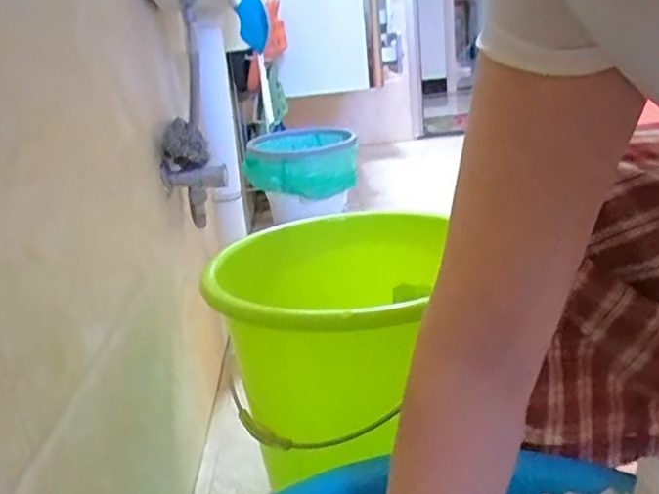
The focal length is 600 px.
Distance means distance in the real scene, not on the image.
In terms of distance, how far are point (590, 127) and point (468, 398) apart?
165 millimetres

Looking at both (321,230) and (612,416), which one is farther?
(321,230)

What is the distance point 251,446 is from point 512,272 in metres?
0.595

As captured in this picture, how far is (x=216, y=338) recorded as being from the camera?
1048mm

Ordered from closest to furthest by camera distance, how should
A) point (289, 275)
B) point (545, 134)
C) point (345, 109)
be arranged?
point (545, 134), point (289, 275), point (345, 109)

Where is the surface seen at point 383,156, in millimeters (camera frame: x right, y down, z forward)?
(217, -362, 2418)

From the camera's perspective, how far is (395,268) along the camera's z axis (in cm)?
76.1

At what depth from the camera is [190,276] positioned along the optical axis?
0.886 meters

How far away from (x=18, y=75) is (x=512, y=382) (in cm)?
46.5

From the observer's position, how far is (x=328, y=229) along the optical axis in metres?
0.734

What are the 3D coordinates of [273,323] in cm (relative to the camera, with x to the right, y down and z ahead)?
(-4.7, 6.4, 50.1)

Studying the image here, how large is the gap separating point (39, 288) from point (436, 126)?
2.607 metres

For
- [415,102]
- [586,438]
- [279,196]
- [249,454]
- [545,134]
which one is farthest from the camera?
[415,102]

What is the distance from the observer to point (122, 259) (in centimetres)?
64.0

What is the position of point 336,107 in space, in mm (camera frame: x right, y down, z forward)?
(28, -530, 2296)

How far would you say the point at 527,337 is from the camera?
341mm

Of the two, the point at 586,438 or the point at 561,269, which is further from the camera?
the point at 586,438

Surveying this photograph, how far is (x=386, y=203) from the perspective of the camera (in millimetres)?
2295

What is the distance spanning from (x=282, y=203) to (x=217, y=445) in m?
0.664

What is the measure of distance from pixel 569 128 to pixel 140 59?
70.1 cm

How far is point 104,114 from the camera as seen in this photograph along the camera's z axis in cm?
77.0

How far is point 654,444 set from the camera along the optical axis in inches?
21.22

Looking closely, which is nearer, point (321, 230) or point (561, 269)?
point (561, 269)
